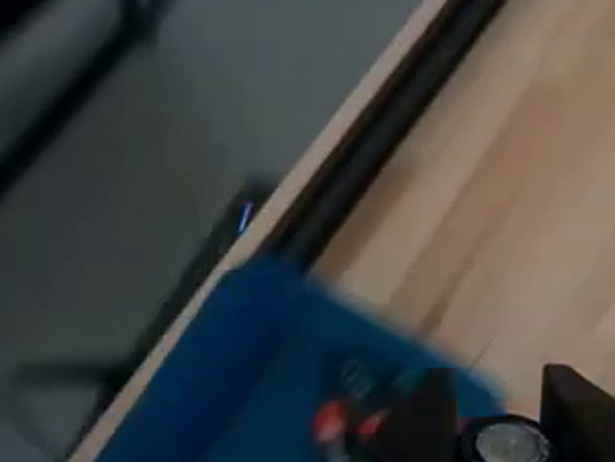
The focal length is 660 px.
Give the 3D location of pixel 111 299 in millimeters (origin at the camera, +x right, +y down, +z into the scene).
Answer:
(-344, 126, 1280)

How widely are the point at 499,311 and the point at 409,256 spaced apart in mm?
52

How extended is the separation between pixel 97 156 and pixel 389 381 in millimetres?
1204

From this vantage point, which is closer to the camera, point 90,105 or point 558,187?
point 558,187

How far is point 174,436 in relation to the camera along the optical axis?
0.30 meters

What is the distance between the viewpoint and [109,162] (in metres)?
1.39

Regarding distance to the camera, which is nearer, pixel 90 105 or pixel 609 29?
pixel 609 29

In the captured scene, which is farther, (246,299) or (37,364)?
(37,364)

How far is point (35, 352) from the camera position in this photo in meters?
1.28

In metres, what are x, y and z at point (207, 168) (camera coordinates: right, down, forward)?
(-0.180, -0.115, 1.324)

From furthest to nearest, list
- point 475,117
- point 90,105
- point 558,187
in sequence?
point 90,105, point 475,117, point 558,187

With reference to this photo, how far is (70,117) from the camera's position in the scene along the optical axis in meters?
1.46

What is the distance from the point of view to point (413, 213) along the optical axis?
1.078 feet

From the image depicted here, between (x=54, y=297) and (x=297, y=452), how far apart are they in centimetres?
111.0

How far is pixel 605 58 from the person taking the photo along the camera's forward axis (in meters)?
0.33

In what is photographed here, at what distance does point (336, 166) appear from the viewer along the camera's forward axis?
0.33m

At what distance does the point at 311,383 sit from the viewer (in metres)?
0.31

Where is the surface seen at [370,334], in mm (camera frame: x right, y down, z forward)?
(25, 41, 263)

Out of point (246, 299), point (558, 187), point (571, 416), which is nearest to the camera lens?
point (571, 416)

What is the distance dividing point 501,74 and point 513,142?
0.04 m

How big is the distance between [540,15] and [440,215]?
129 mm

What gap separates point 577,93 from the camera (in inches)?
12.94

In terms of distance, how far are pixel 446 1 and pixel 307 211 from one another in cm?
13.6
